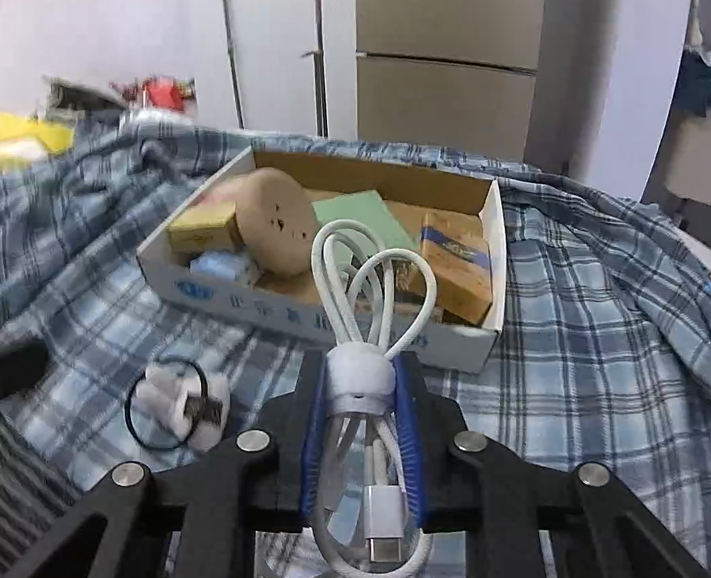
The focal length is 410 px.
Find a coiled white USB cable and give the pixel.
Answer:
(362, 292)

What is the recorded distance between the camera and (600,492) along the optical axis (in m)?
0.061

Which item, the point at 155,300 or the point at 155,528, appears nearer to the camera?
the point at 155,528

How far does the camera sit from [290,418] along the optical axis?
89 mm

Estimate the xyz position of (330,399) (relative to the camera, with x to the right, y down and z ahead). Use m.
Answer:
(-0.006, 0.029, 0.105)

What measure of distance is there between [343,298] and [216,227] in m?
0.176

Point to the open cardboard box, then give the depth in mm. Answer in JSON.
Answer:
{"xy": [480, 332], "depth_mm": 216}

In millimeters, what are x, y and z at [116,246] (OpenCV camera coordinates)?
(-208, -34, 314)

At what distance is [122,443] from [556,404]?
0.254 m

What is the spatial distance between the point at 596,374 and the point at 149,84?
10.701ft

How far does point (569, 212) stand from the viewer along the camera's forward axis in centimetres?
35.1

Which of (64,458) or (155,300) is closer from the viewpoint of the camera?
(64,458)

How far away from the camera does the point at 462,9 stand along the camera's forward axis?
2.907 ft

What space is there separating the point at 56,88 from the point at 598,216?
32.23 inches

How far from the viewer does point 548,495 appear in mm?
67

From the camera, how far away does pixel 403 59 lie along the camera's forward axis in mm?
1022

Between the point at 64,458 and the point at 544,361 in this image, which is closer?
the point at 64,458

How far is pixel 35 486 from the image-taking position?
13.9cm

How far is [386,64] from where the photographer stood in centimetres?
104.3
